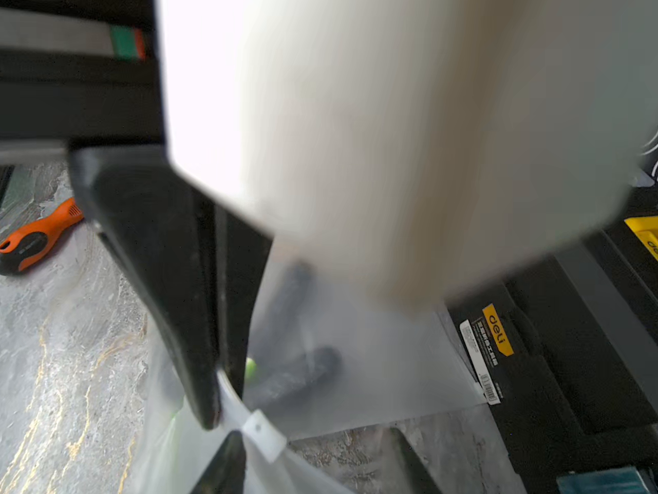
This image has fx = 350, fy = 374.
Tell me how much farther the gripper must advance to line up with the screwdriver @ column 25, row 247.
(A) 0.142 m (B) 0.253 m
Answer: (B)
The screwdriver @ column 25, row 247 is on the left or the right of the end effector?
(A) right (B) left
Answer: (B)
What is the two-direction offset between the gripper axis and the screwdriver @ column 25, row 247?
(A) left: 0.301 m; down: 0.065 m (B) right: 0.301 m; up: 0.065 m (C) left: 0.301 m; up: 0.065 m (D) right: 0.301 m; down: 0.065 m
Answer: (A)
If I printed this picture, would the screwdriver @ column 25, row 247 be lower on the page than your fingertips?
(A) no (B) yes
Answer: (A)
